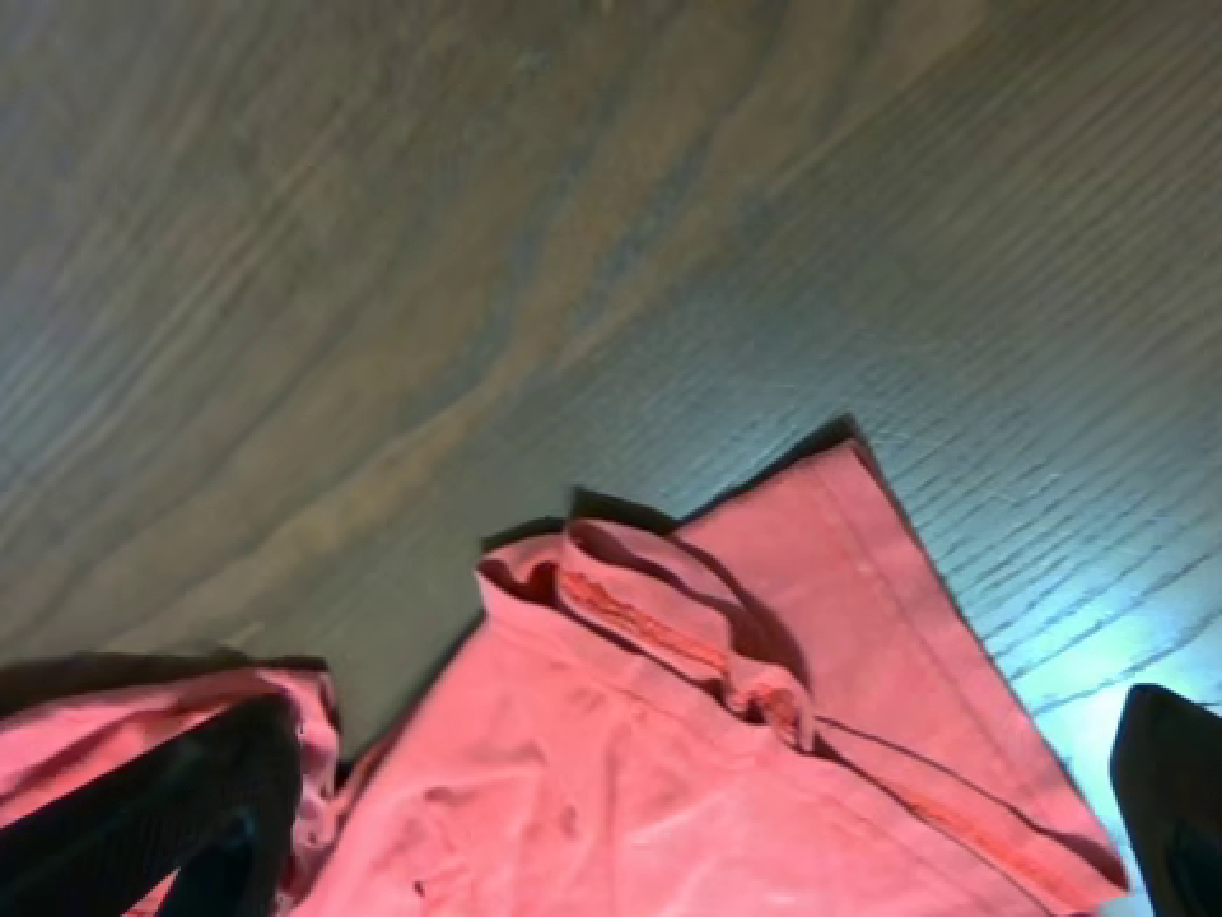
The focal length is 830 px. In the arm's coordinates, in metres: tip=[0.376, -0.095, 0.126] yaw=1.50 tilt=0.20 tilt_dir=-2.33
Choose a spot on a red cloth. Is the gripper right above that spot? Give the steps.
Red cloth: pixel (716, 734)
Spot straight below the gripper: (780, 433)
Offset right in the image ≈ -0.015 m
Offset up in the image ≈ -0.093 m
Image right, in the arm's axes = (cos(yaw), sin(yaw)) = (cos(1.50), sin(1.50)) = (0.071, 0.997)
Image up, in the arm's axes = (-sin(yaw), cos(yaw)) = (-0.997, 0.071)
Move = offset right · image right + offset up · image up = -0.015 · (0.071, 0.997) + (-0.093) · (-0.997, 0.071) = (0.092, -0.022) m
Goal = tip + move = (0.376, -0.095) + (0.092, -0.022) = (0.468, -0.117) m
Length of the move = √(0.092² + (-0.022)²) = 0.095 m
Lined up (within 0.02 m)? 0.095 ≥ 0.02, so no
